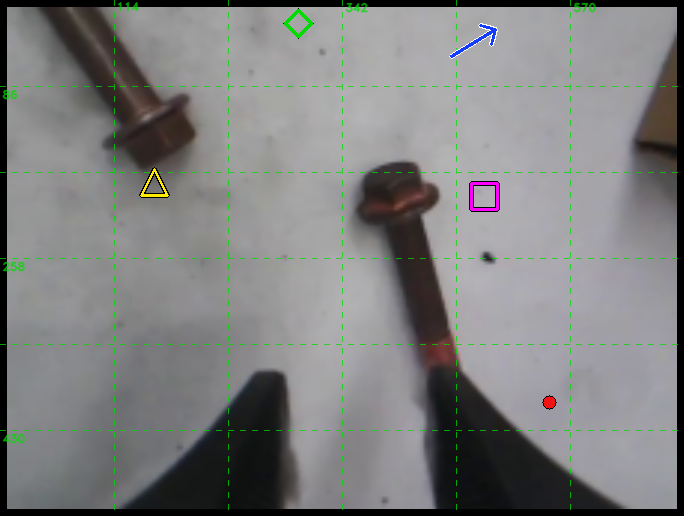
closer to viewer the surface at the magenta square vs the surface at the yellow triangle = The surface at the yellow triangle
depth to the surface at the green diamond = 14.3 centimeters
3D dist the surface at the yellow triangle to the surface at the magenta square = 8.6 centimeters
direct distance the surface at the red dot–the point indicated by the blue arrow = 11.2 centimeters
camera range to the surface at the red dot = 19.0 centimeters
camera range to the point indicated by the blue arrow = 15.5 centimeters
